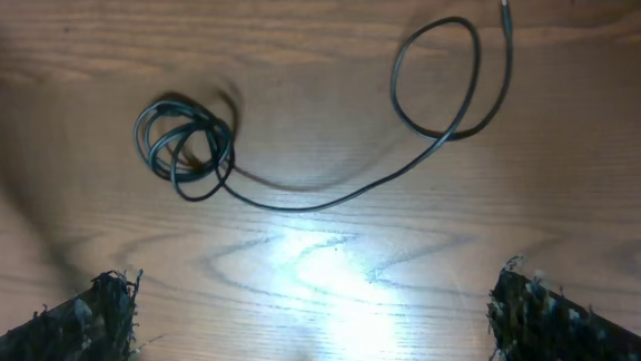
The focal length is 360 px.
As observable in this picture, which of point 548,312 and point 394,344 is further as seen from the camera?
point 394,344

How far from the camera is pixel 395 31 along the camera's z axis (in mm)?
343

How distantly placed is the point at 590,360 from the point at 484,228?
32.5 centimetres

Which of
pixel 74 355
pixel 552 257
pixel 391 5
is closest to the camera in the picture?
pixel 74 355

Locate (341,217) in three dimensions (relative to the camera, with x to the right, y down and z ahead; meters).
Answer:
(0.021, 0.039, 0.385)

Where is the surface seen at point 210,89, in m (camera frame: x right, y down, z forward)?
(-0.116, -0.096, 0.374)

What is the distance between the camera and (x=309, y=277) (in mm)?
403

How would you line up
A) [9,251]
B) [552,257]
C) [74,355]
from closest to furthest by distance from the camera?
[74,355] → [552,257] → [9,251]

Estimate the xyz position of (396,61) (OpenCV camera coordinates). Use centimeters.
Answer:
(7.2, -11.2, 34.4)

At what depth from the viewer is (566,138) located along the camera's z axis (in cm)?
34.4

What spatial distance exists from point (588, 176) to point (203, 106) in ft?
1.262

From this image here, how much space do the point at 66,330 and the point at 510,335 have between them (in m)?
0.099

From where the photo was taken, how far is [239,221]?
400 millimetres

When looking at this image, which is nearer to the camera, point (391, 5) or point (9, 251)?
point (391, 5)

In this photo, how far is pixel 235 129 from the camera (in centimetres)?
38.0

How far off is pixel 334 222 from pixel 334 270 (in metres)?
0.055

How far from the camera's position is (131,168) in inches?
15.85

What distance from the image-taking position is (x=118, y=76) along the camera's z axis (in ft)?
1.256

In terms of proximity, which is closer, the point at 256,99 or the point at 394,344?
the point at 256,99

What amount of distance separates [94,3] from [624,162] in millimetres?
550

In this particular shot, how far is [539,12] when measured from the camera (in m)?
0.326

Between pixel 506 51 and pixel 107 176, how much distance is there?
440mm

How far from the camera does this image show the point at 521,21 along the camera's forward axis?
329mm
